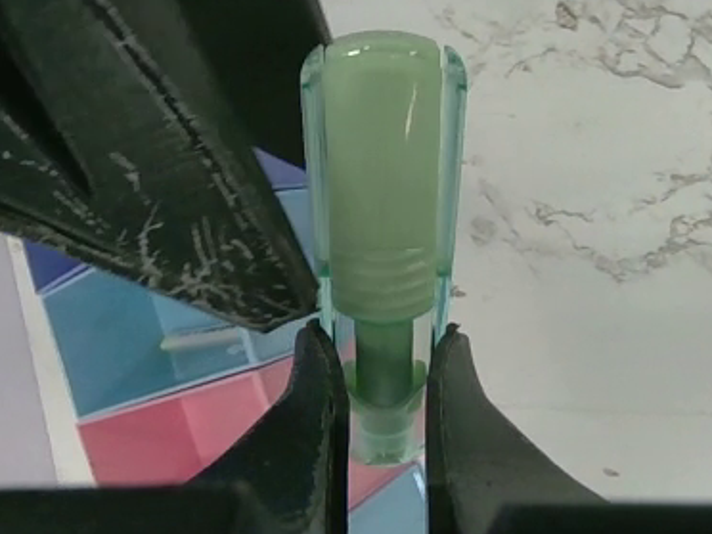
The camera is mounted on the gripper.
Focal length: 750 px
### Depth estimate for the green stick at pixel (385, 175), please. I need it in inches.
4.9 inches

### Camera distance of the spot at pixel (534, 52), in inches?
11.7 inches

### Checking: how far is the green stick at pixel (385, 175) from the spot at pixel (580, 356), in inches?
8.4 inches

### Work out how far the spot at pixel (511, 194) is from the spot at pixel (475, 422). I need it in inches.
9.1 inches

### For this photo, is the spot at pixel (580, 356) or the spot at pixel (475, 422) closer to the camera?
The spot at pixel (475, 422)

### Now determine: the spot at pixel (418, 16) or the spot at pixel (257, 217), which is farther from the camera?
The spot at pixel (418, 16)

### Compute the depth of the spot at pixel (511, 194) in camera coordinates. I need it in inches.
12.4 inches

### The spot at pixel (538, 228) closer than 30 inches to the lens?
Yes

